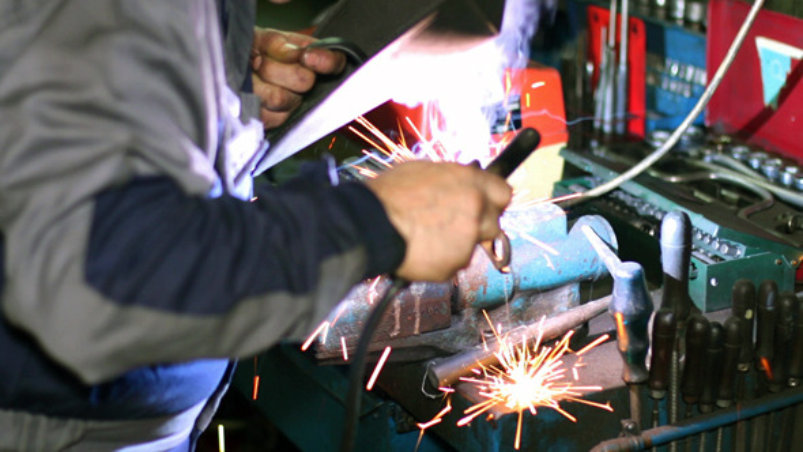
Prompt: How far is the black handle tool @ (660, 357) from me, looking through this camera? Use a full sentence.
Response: The distance between the lens and the black handle tool @ (660, 357) is 4.7 feet.

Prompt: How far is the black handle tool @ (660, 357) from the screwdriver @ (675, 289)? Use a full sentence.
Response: The estimated distance from the screwdriver @ (675, 289) to the black handle tool @ (660, 357) is 0.4 feet.

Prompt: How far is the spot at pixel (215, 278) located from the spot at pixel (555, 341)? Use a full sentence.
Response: distance from the spot at pixel (215, 278) to the spot at pixel (555, 341) is roughly 1.9 feet

